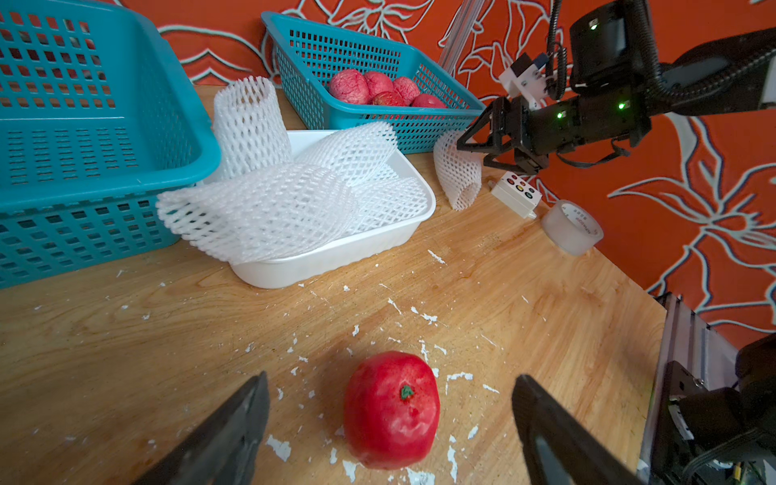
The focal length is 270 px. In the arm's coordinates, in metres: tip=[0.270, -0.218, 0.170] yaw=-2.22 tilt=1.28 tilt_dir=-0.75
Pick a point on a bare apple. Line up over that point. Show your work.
Bare apple: pixel (393, 411)
Going straight down, the gripper lands at: (321, 461)
Offset right in the image ≈ 0.032 m
Offset up in the image ≈ 0.016 m
Image right, in the arm's axes = (cos(yaw), sin(yaw)) = (cos(-2.22), sin(-2.22)) = (-0.605, -0.797)
Image up, in the arm's axes = (-sin(yaw), cos(yaw)) = (0.797, -0.605)
Move = offset right * image right + offset up * image up = 0.032 * (-0.605, -0.797) + 0.016 * (0.797, -0.605) = (-0.007, -0.035) m
New position = tip + move = (0.270, -0.218) + (-0.007, -0.035) = (0.263, -0.253) m
Length of the move = sqrt((-0.007)^2 + (-0.035)^2) = 0.036 m
Lined up to begin with (within 0.02 m)? 0.036 >= 0.02, so no
